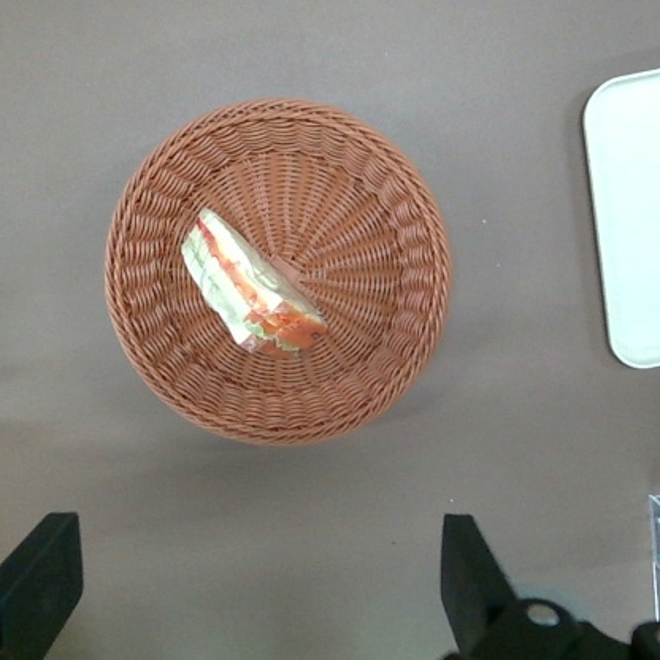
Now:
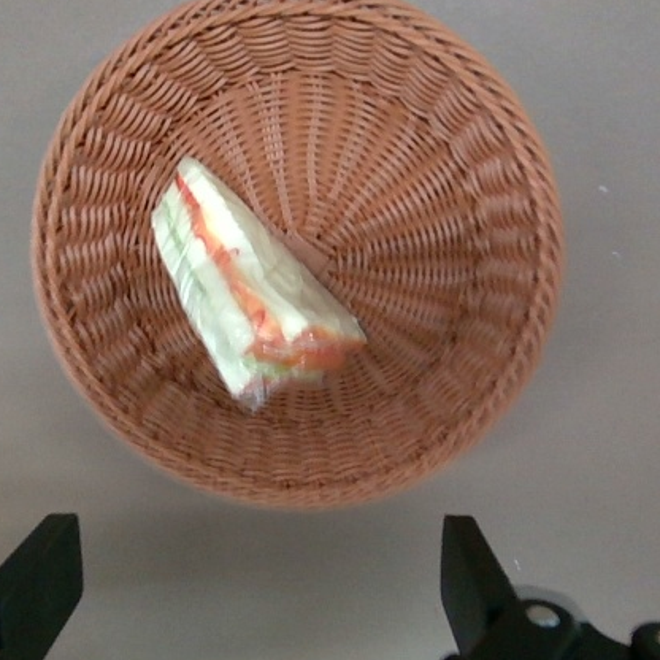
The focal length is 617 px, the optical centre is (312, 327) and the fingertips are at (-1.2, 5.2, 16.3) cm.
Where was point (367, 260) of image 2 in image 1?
[326, 273]
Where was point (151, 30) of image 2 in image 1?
[183, 130]
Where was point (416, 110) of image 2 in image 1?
[353, 173]
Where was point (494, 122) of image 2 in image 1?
[399, 180]
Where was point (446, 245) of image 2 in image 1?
[379, 261]
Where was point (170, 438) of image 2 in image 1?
[194, 399]
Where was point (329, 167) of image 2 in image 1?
[298, 212]
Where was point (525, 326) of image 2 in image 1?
[430, 311]
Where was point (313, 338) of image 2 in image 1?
[287, 311]
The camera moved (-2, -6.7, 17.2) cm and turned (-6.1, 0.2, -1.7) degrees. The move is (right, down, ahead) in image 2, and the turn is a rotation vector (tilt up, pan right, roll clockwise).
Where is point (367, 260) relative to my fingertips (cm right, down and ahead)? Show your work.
Same point in image 1: (326, 273)
Lens distortion: small
Without the rotation = (326, 273) rotated by (6.1, -0.2, 1.7) degrees = (327, 206)
Shift in y = 206 - 260 = -54 px
Pixels from centre = 206 - 327 = -121 px
Depth = (focal length × move down - pixels from centre × move ahead) / shift = (617 × (-6.7) - (-121) × 17.2) / (-54) = (-4133.9 - (-2081.2)) / (-54) = -2052.7 / (-54) = 38.0 cm
Right of the camera = (x - centre x) × depth / focal length = (367 - 312) × 38.0 / 617 = 3.4 cm
Down from the camera = (y - centre y) × depth / focal length = (260 - 327) × 38.0 / 617 = -4.1 cm
Offset = (right, down, depth) - fingertips = (3.4, -4.1, 38.0) - (-1.2, 5.2, 16.3) = (4.6, -9.3, 21.7) cm
Between the fingers? no
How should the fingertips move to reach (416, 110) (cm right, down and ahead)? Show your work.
Same point in image 1: (353, 173)
Lens distortion: small
Without the rotation = (353, 173) rotated by (6.1, -0.2, 1.7) degrees = (358, 102)
Shift in x = 358 - 416 = -58 px
Pixels from centre = 358 - 312 = 46 px
Depth = (focal length × move right - pixels from centre × move ahead) / shift = (617 × (-2) - 46 × 17.2) / (-58) = (-1234 - 791.2) / (-58) = -2025.2 / (-58) = 34.9 cm
Right of the camera = (x - centre x) × depth / focal length = (416 - 312) × 34.9 / 617 = 5.9 cm
Down from the camera = (y - centre y) × depth / focal length = (110 - 327) × 34.9 / 617 = -12.3 cm
Offset = (right, down, depth) - fingertips = (5.9, -12.3, 34.9) - (-1.2, 5.2, 16.3) = (7.1, -17.5, 18.6) cm
Between the fingers? no
